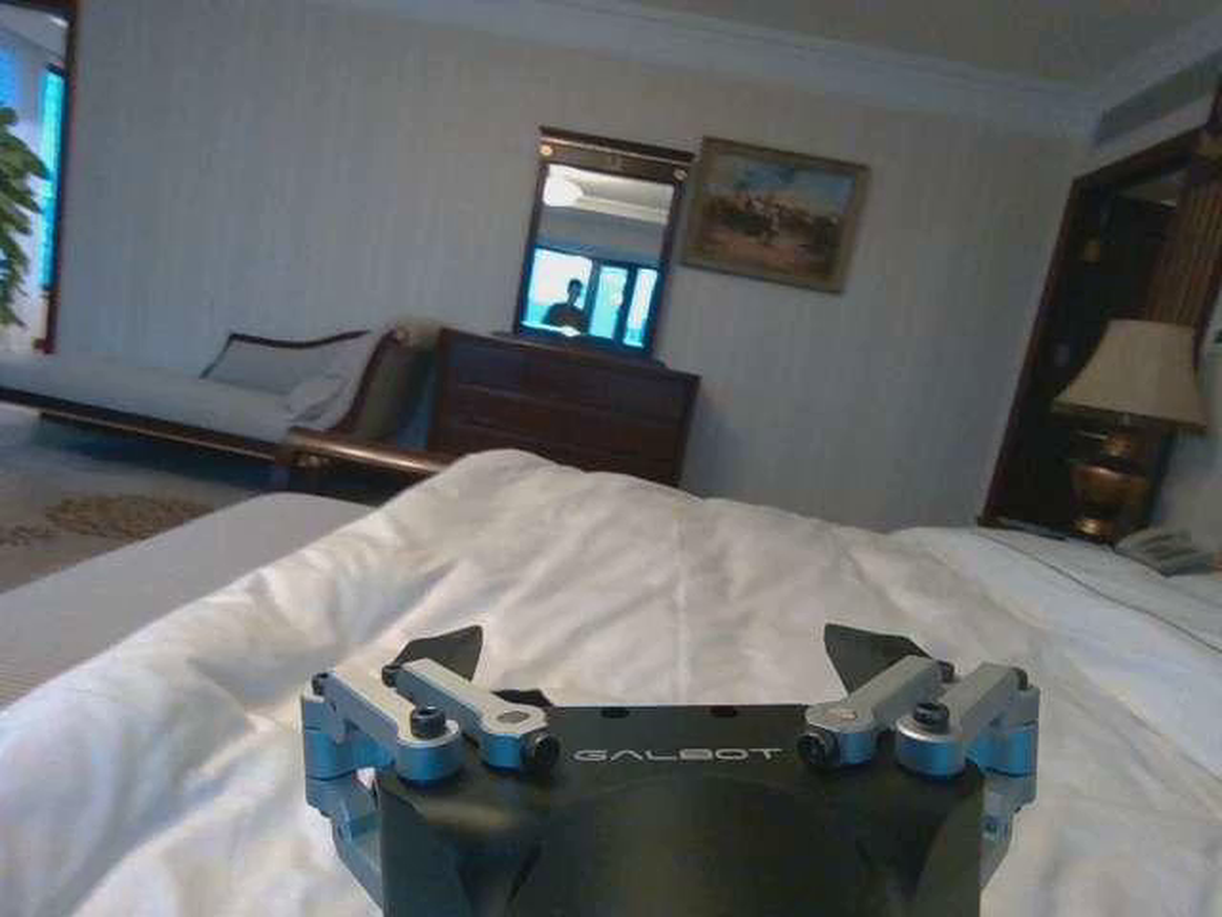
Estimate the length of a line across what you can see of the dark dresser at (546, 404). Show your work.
Actual size: about 112.4 cm
Opposite edges: (436, 389), (688, 424)
Size in pixels = sqrt((688 - 436)^2 + (424 - 389)^2) = 254 px
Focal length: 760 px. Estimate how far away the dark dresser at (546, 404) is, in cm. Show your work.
Distance = focal length * actual size / size in pixels = 760 * 112.4 / 254 = 336.3 cm
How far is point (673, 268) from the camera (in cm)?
368.5
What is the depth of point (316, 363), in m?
3.688
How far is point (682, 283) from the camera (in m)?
3.696
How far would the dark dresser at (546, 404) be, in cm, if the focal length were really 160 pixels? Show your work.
Distance = focal length * actual size / size in pixels = 160 * 112.4 / 254 = 70.8 cm
